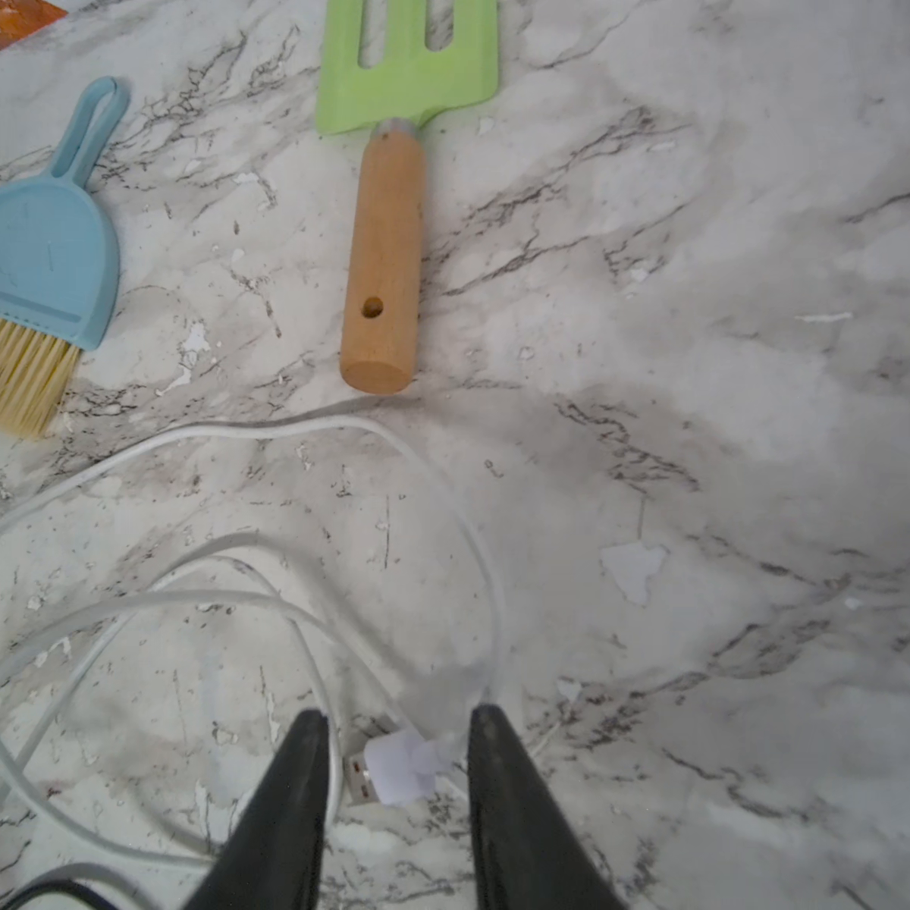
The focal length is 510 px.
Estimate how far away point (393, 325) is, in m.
0.143
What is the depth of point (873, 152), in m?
0.145
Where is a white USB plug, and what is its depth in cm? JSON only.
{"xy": [395, 770], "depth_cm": 13.3}
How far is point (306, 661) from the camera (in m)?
0.153
